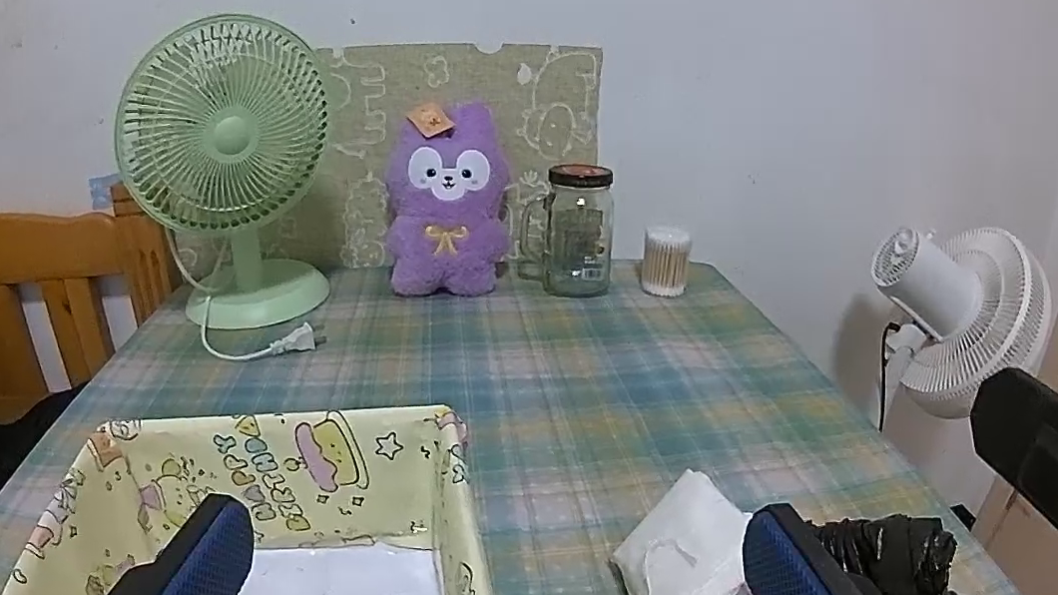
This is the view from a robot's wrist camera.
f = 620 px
Question: Would the green desk fan survive a crop that discards the left half of the image?
Answer: No.

Question: If this image were projected onto a see-through screen, is the green desk fan on the left or right for viewers on the projector's side?
Answer: Left.

